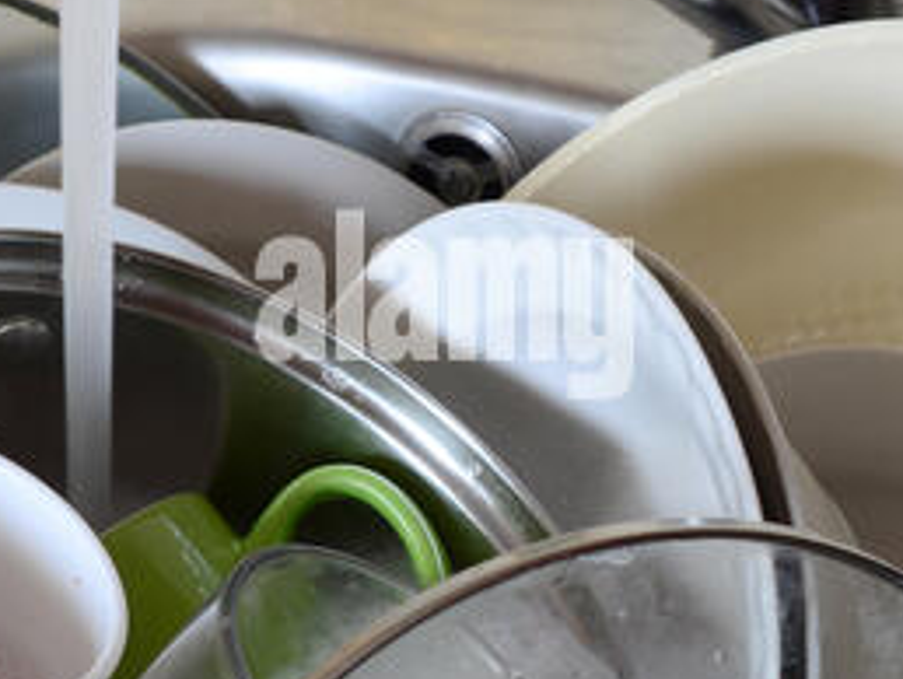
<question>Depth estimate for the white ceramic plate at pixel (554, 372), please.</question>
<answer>about 35.9 in</answer>
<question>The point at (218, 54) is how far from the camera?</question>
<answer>about 46.4 in</answer>
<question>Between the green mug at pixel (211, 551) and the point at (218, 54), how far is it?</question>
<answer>about 13.4 in</answer>
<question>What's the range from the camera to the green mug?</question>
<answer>about 34.2 in</answer>
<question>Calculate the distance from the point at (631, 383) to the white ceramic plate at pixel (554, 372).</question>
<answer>about 0.9 in</answer>
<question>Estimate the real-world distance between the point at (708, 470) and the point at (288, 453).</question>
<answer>about 3.9 in</answer>
